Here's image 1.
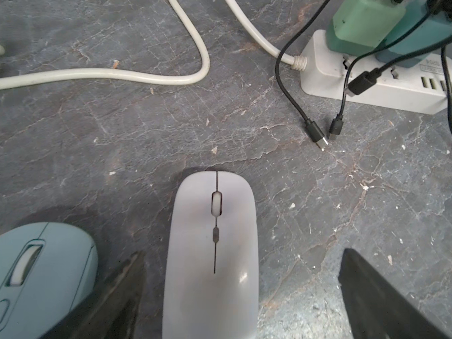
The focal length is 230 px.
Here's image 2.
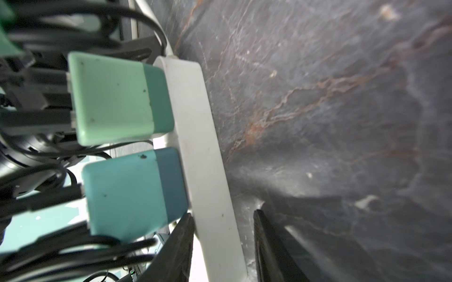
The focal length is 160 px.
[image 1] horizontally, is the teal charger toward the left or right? Right
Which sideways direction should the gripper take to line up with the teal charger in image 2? Left
